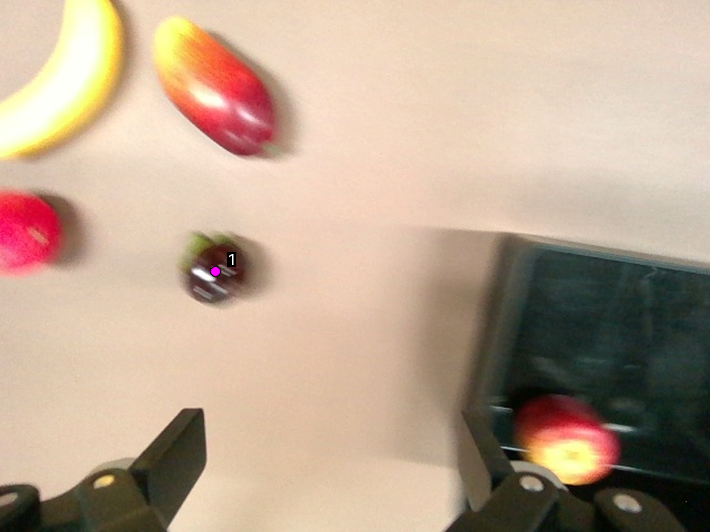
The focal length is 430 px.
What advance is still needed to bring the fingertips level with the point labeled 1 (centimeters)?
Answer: 20.9 centimeters
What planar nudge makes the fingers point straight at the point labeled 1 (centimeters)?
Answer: Left 11.3 centimeters / up 4.4 centimeters
